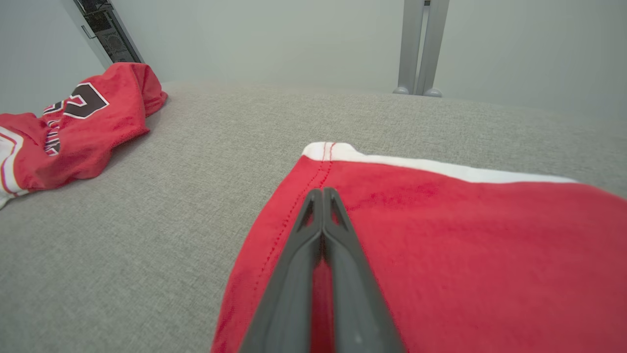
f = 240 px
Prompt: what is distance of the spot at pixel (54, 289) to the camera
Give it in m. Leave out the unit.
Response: 0.152

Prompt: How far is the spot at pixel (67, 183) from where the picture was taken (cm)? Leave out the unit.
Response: 23.4

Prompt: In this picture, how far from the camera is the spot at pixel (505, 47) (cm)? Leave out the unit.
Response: 42.8

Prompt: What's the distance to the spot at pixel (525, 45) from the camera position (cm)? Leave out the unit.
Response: 41.2

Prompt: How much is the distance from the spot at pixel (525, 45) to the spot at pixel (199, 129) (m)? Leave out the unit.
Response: 0.557

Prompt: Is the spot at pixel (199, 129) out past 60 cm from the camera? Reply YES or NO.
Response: NO

